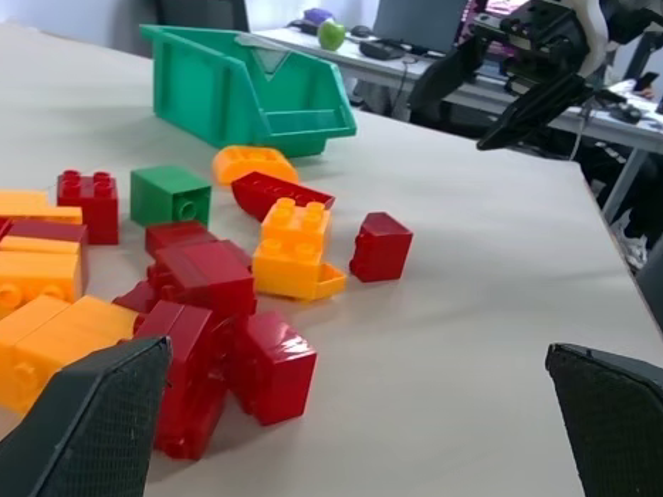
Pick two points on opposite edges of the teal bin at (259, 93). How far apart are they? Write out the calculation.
Real size ≈ 17.8 cm
Opposite edges: (154, 79), (348, 105)
Size in pixels = √((348 − 154)² + (105 − 79)²) = 196 px
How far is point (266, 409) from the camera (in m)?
0.20
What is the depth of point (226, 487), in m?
0.18
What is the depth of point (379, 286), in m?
0.32
